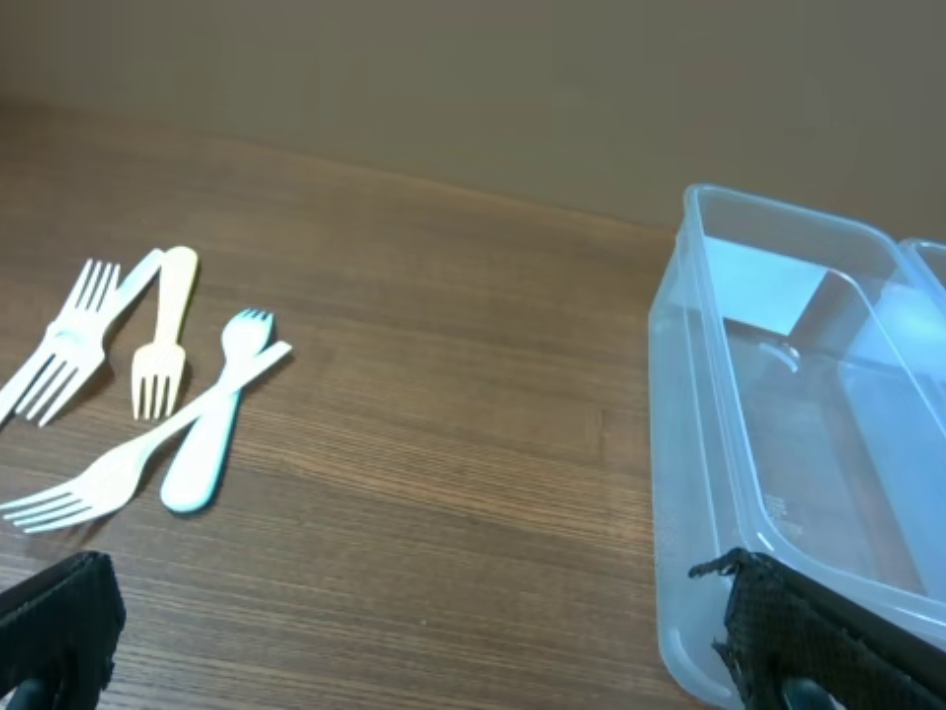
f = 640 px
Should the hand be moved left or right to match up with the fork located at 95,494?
Left.
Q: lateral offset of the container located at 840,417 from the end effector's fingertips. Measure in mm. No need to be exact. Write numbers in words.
Right: two hundred sixty-seven millimetres.
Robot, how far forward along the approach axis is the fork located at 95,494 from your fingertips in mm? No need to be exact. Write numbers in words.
One hundred fifty-three millimetres.
